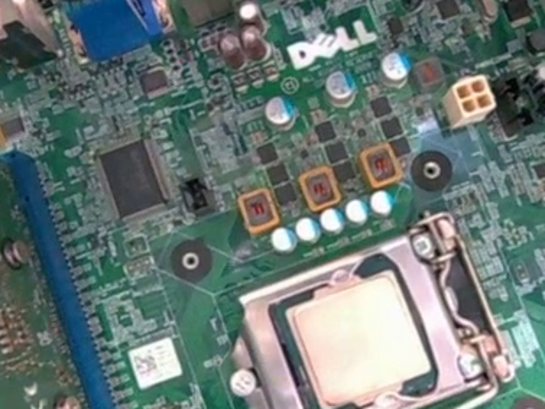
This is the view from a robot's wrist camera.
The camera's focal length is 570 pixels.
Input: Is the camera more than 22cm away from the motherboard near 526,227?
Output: no
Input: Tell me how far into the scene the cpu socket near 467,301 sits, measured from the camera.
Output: Depth: 16.3cm.
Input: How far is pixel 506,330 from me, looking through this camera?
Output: 16.2cm.
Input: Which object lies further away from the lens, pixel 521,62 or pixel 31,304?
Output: Pixel 521,62.
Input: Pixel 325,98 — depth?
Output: 17.2cm.
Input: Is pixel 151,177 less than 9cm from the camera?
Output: no
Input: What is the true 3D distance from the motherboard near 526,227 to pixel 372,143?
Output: Just about 5.2cm.
